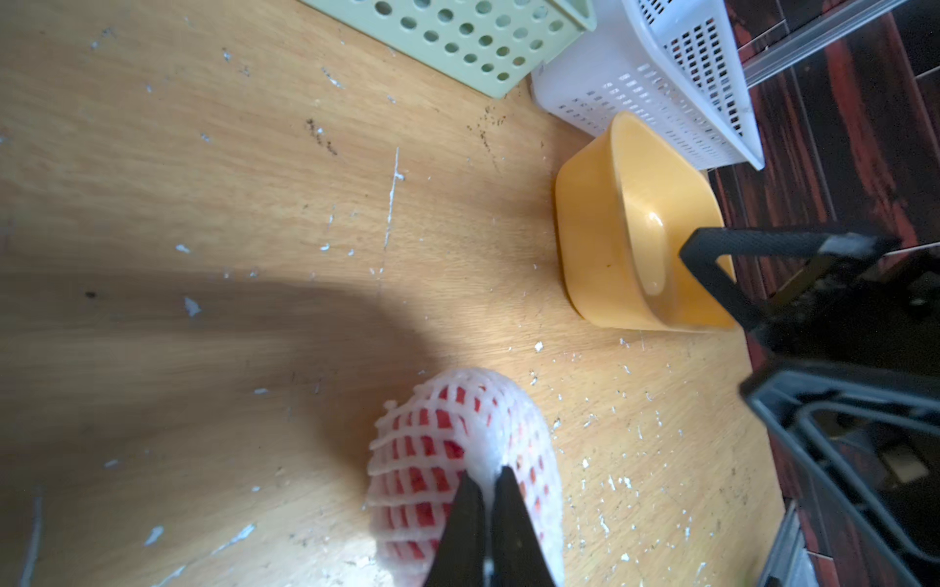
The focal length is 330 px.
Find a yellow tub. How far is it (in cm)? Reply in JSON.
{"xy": [634, 198], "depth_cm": 36.2}
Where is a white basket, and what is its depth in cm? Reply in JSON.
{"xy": [657, 64], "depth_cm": 20.8}
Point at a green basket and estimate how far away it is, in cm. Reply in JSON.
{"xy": [484, 41], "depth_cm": 20.2}
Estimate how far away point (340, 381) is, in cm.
15.1
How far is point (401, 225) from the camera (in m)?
0.186
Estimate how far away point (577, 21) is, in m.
0.191
